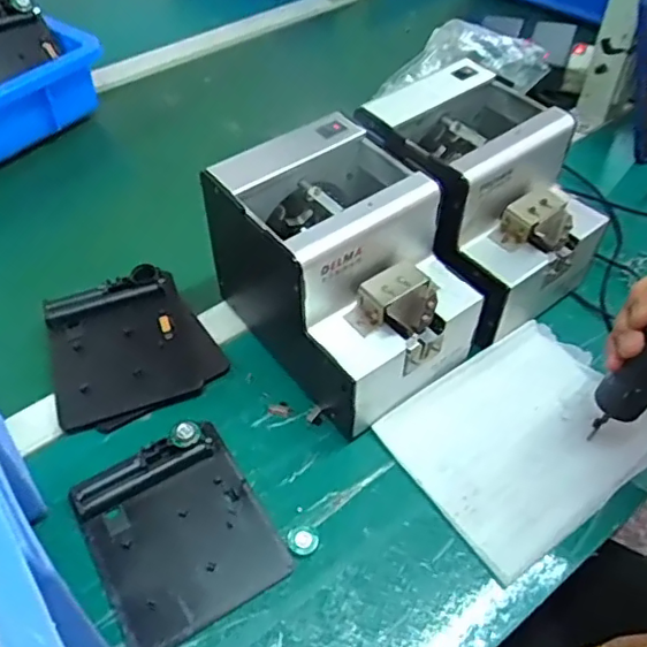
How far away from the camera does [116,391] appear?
1.669ft

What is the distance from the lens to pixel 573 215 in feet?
1.741

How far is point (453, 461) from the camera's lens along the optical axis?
18.91 inches

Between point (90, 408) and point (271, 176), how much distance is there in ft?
0.733

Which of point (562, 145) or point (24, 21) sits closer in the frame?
point (562, 145)

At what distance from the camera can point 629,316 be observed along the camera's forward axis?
0.419m

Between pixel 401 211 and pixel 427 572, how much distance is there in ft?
0.807

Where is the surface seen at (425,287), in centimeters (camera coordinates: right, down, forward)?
(7.3, -2.6, 46.4)

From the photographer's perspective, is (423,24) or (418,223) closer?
(418,223)

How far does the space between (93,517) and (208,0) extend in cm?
109.8

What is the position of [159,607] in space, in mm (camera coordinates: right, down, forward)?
(-104, 181, 415)

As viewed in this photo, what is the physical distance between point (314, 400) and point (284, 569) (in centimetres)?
13.3

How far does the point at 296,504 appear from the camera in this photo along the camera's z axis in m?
0.461

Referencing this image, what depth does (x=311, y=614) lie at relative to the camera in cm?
41.6

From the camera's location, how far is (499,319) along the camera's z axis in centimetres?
52.1

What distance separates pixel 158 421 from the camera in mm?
499

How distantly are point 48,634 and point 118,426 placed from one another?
28.4 centimetres

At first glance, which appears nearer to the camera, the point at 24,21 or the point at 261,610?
the point at 261,610

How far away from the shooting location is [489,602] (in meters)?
0.420

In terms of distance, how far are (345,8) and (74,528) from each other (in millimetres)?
903

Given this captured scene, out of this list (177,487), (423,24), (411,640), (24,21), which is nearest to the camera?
(411,640)

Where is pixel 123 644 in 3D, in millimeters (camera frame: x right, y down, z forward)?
(-122, 196, 398)

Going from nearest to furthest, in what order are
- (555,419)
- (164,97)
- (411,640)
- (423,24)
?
(411,640) → (555,419) → (164,97) → (423,24)
